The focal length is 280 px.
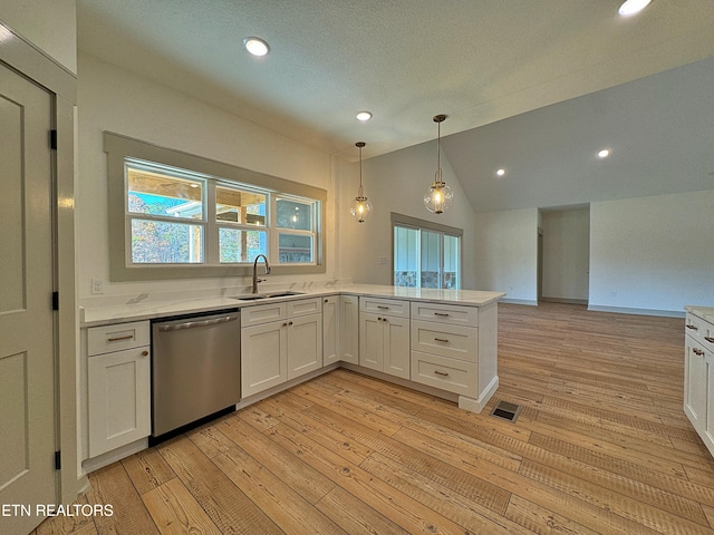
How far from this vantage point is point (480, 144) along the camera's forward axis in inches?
250

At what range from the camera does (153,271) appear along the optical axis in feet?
7.62

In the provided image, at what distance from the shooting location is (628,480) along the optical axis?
159 cm

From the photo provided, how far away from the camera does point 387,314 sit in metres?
2.84

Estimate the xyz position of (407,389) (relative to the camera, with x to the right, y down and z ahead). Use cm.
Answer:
(50, 120, 276)

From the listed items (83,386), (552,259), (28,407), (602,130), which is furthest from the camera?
(552,259)

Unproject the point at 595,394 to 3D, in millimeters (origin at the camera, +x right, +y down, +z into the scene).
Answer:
(2225, 1183, 2633)

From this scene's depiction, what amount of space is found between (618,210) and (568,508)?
769 cm

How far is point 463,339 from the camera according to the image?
2365 millimetres

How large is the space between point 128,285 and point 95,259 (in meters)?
0.28

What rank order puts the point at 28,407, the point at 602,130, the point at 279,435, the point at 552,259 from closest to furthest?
the point at 28,407 < the point at 279,435 < the point at 602,130 < the point at 552,259

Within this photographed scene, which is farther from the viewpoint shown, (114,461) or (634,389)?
(634,389)

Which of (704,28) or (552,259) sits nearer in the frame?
(704,28)

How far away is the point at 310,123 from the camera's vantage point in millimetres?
3025

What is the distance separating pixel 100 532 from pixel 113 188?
2.10 m

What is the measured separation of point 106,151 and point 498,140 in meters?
6.65

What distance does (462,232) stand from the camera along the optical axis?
310 inches

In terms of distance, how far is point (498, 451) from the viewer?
72.4 inches

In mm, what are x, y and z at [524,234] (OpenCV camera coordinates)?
(4664, -914, 7828)

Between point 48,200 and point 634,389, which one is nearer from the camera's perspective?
point 48,200

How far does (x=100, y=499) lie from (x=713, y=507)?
3118 mm

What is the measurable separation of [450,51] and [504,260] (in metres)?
7.31

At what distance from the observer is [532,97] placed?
2533 millimetres
